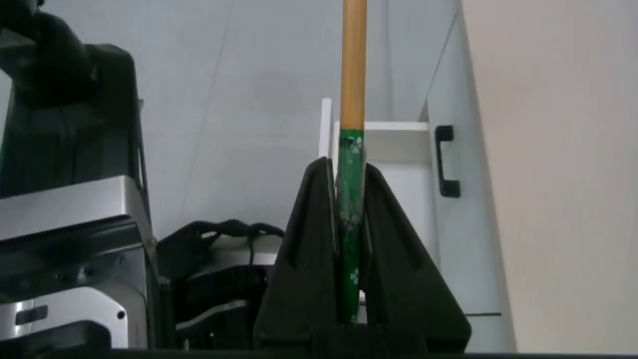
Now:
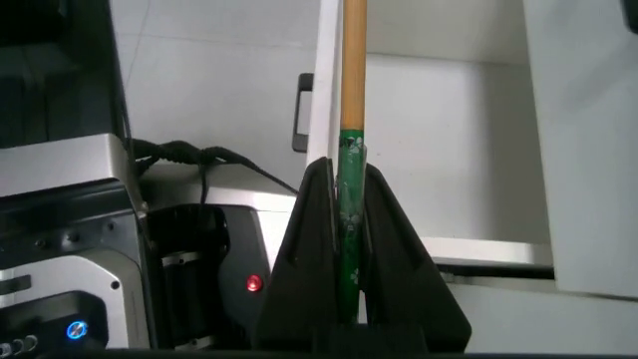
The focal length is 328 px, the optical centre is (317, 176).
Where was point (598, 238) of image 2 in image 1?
[453, 294]
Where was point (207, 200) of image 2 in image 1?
[254, 262]
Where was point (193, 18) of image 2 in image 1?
[239, 117]
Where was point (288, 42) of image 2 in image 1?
[310, 131]
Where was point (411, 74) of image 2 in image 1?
[388, 174]
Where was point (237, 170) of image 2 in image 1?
[275, 239]
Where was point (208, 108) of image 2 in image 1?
[251, 186]
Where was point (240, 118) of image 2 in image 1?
[275, 193]
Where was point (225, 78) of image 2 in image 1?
[263, 162]
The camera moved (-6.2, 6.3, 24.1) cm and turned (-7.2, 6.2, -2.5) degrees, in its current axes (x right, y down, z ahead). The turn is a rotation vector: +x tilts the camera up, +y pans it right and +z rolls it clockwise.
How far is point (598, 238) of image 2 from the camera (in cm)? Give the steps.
Match in image 1: (453, 294)
Lens distortion: small
Corrected for the turn = (453, 294) rotated by (7.2, -6.2, 2.5) degrees = (405, 250)
Parallax in x = 405 - 598 = -193 px
Pixels from centre = 405 - 317 = 88 px
Depth = (focal length · move right - pixels from centre · move ahead) / parallax = (328 · (-6.2) - 88 · 24.1) / (-193) = (-2033.6 - 2120.8) / (-193) = -4154.4 / (-193) = 21.5 cm
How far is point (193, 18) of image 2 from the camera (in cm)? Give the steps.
Match in image 1: (239, 117)
Lens distortion: small
Corrected for the turn = (239, 117) rotated by (7.2, -6.2, 2.5) degrees = (201, 66)
Parallax in y = 66 - 18 = 48 px
Pixels from centre = 66 - 176 = -110 px
Depth = (focal length · move down - pixels from centre · move ahead) / parallax = (328 · 6.3 - (-110) · 24.1) / 48 = (2066.4 - (-2651)) / 48 = 4717.4 / 48 = 98.3 cm
